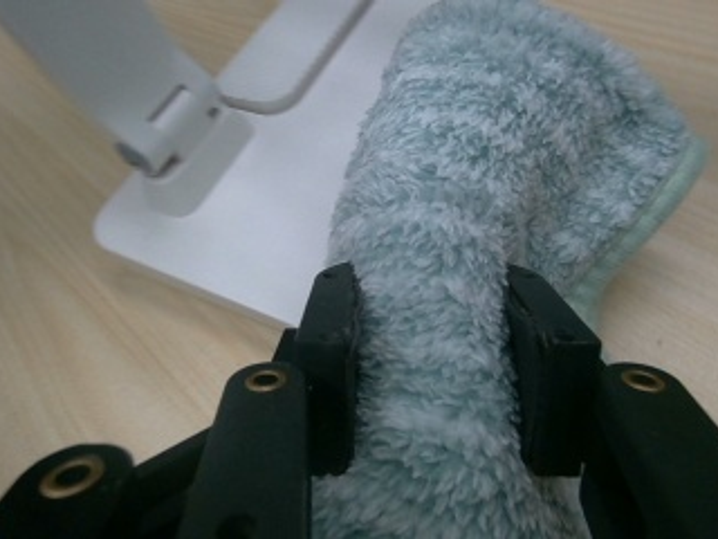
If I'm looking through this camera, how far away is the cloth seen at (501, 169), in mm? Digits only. 89
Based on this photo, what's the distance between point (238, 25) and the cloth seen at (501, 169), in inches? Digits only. 8.8
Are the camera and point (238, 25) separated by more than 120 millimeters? Yes
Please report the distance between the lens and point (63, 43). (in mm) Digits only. 136
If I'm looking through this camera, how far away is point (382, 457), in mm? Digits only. 66
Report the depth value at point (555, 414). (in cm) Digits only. 6.6
